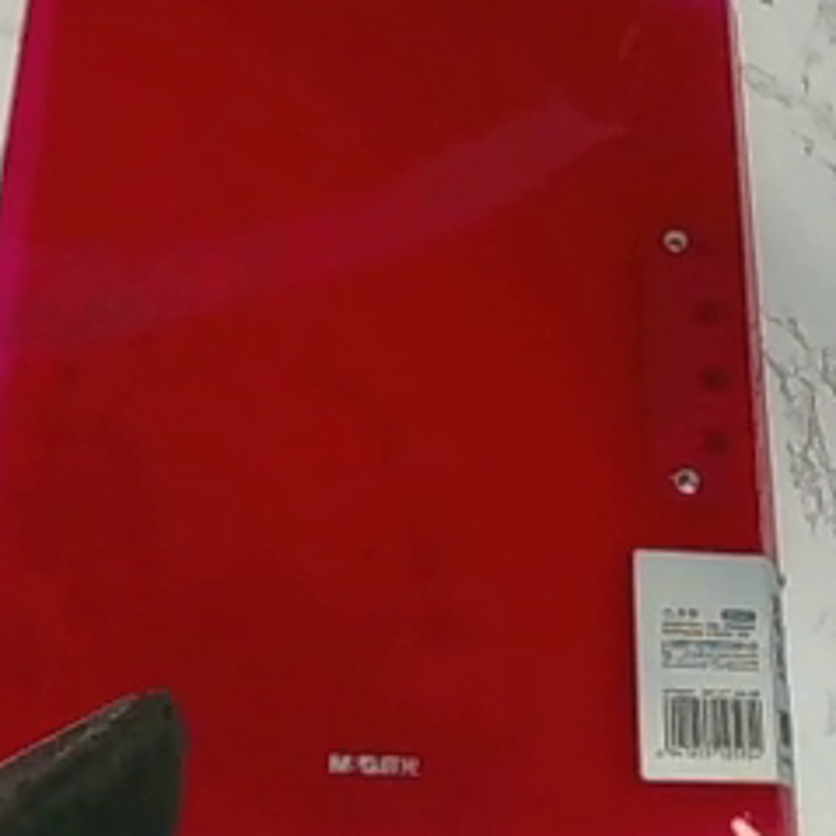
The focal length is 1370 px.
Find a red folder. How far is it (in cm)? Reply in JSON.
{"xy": [365, 369], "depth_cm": 41.8}
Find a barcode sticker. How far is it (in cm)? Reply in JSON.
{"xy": [708, 606], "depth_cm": 41.7}
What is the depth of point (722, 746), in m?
0.403
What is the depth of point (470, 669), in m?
0.395
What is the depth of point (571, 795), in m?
0.392
